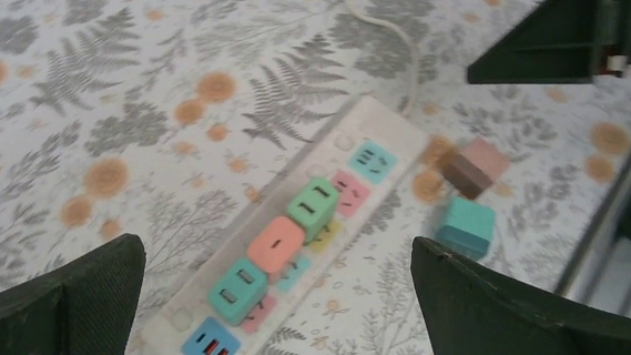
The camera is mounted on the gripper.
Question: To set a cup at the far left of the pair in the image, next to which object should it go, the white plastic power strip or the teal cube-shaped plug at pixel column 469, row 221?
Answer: The white plastic power strip.

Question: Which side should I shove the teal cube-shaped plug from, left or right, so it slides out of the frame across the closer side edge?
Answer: Left.

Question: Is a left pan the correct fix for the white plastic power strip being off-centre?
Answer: Yes.

